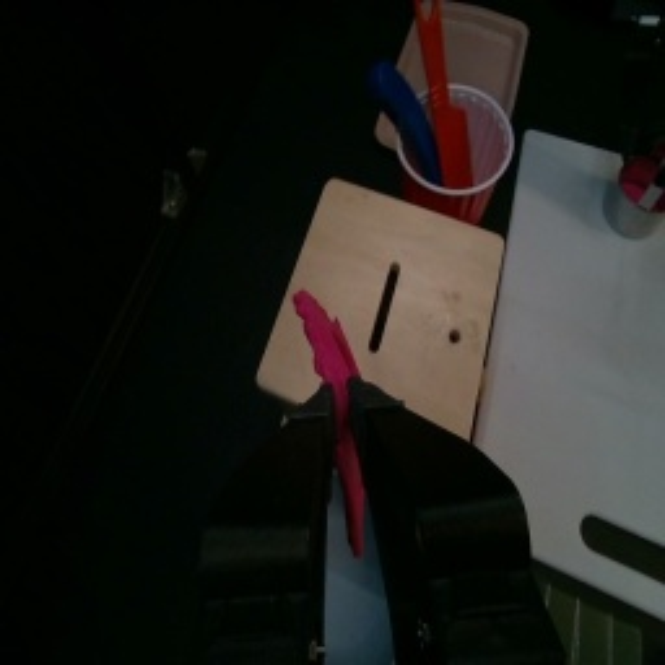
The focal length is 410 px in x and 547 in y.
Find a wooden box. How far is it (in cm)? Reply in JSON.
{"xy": [390, 315], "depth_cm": 30.6}
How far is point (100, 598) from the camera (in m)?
0.362
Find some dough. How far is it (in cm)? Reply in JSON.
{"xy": [326, 367], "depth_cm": 14.5}
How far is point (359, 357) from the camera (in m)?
0.298
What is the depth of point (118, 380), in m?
0.429
